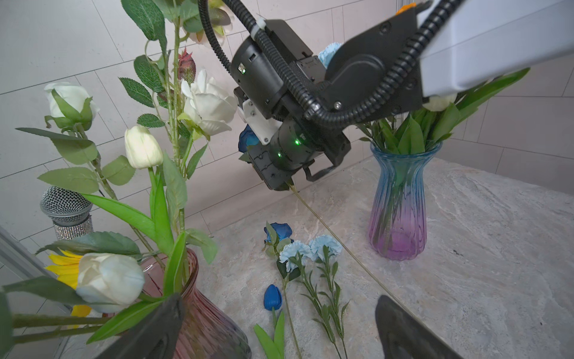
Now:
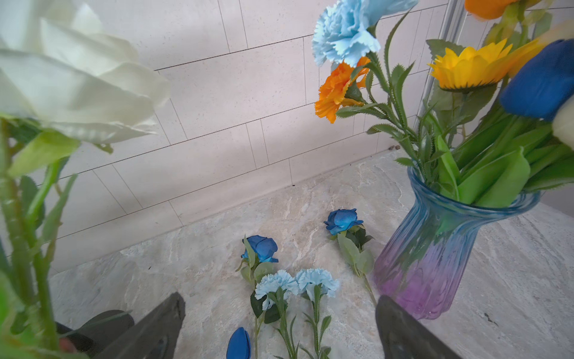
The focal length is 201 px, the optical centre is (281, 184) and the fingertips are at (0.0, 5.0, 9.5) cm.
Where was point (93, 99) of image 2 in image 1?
[218, 110]
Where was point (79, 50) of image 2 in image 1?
[216, 92]
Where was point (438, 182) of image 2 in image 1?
[387, 148]
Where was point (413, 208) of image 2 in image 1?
[382, 175]
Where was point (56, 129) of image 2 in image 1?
[202, 124]
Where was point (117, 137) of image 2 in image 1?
[219, 129]
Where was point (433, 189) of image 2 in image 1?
[384, 151]
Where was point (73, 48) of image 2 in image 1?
[214, 91]
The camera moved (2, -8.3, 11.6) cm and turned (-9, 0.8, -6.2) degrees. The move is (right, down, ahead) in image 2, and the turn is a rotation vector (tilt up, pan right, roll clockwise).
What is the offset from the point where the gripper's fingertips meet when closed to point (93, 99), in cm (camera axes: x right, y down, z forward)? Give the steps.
Match in image 1: (218, 110)
Lens distortion: small
Corrected for the turn = (218, 110) rotated by (9, -0.8, 6.2) degrees = (221, 64)
Shift in x = 221 − 93 = 128 px
Pixels from centre = 221 − 281 = -60 px
Depth = (focal length × move right − pixels from centre × move ahead) ÷ shift = (201 × 2 − (-60) × 11.6) ÷ 128 = (402 − (-696)) ÷ 128 = 1098 ÷ 128 = 8.6 cm
Right of the camera ≈ -8.0 cm
Down from the camera ≈ -3.4 cm
From the fingertips = (right, down, depth) − fingertips = (-8.0, -3.4, 8.6) − (0.0, 5.0, 9.5) = (-8.0, -8.4, -0.9) cm
Between the fingers? no
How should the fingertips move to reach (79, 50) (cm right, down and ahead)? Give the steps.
Match in image 1: (216, 92)
Lens distortion: small
Corrected for the turn = (216, 92) rotated by (9, -0.8, 6.2) degrees = (220, 42)
Shift in x = 220 − 79 = 141 px
Pixels from centre = 220 − 281 = -61 px
Depth = (focal length × move right − pixels from centre × move ahead) ÷ shift = (201 × 2 − (-61) × 11.6) ÷ 141 = (402 − (-707.6)) ÷ 141 = 1109.6 ÷ 141 = 7.9 cm
Right of the camera ≈ -7.9 cm
Down from the camera ≈ -5.0 cm
From the fingertips = (right, down, depth) − fingertips = (-7.9, -5.0, 7.9) − (0.0, 5.0, 9.5) = (-7.9, -10.0, -1.6) cm
Between the fingers? no
